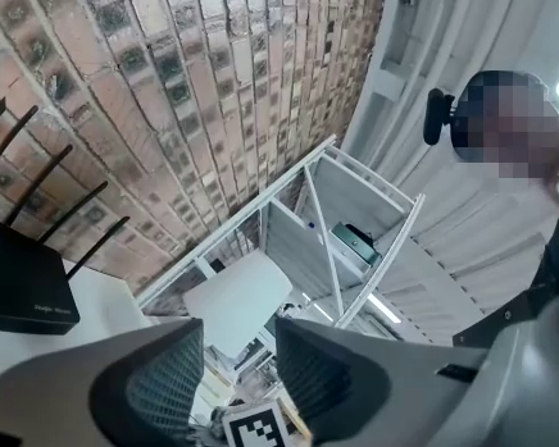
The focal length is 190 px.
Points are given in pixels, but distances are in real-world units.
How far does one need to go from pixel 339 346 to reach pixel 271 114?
703 millimetres

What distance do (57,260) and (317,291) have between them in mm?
1381

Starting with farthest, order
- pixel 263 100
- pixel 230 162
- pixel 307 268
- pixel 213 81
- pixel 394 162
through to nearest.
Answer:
pixel 394 162
pixel 307 268
pixel 230 162
pixel 263 100
pixel 213 81

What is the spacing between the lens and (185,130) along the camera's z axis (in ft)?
1.319

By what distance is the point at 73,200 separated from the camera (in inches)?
10.29

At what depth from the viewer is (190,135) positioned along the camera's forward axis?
0.425 meters

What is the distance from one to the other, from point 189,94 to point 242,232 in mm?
872

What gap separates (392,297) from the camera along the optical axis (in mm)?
3658

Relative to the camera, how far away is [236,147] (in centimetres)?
60.1

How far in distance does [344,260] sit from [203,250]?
0.600 m

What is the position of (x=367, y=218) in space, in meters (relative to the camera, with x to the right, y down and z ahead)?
(0.554, -0.031, 1.215)

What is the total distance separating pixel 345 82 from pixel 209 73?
33.69 inches

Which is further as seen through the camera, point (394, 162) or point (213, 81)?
point (394, 162)

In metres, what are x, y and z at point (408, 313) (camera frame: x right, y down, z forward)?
(2.670, 1.780, 3.561)

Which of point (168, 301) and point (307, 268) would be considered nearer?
point (168, 301)

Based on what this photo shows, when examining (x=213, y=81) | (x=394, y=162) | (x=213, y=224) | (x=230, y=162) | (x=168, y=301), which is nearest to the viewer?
(x=213, y=81)

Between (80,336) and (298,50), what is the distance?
941 mm

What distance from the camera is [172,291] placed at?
3.074ft

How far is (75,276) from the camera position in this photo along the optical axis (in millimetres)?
306

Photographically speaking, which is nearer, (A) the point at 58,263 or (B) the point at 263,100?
(A) the point at 58,263

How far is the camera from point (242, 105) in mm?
499

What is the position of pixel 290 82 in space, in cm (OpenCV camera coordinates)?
(5.6, -48.0, 58.6)

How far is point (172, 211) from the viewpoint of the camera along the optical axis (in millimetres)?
549
